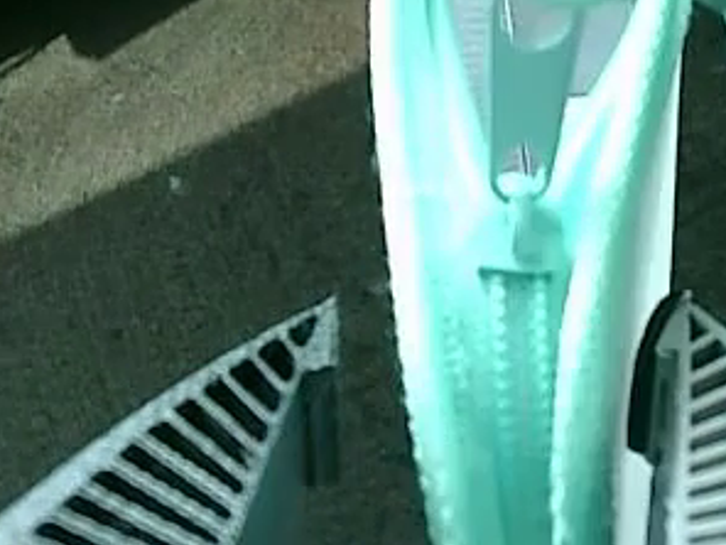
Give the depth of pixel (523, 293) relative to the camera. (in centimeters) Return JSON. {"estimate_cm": 12.4}
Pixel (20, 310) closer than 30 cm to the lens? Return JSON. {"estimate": false}
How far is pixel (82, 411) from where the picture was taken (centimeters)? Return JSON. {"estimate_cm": 38.8}
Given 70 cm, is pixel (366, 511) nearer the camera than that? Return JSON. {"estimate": true}
